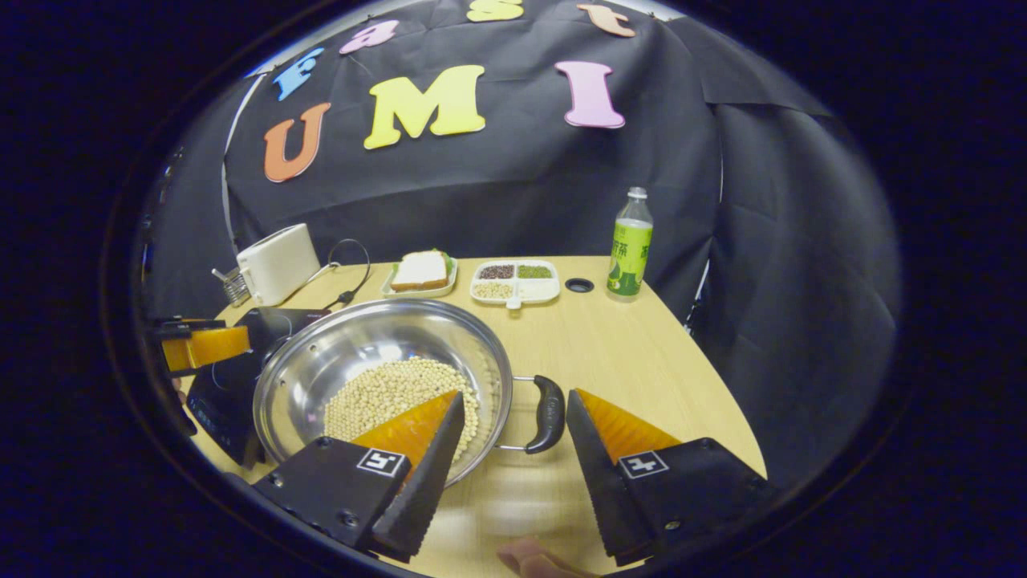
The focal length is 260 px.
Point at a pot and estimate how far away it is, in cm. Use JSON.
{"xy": [387, 330], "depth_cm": 28.9}
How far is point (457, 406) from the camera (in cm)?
12.7
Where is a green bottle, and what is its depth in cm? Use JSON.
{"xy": [632, 225], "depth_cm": 34.8}
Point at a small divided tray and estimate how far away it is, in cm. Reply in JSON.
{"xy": [529, 290], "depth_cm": 44.2}
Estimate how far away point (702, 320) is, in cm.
75.5
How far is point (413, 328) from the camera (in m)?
0.290
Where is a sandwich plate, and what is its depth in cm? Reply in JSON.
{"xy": [387, 290], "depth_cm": 45.9}
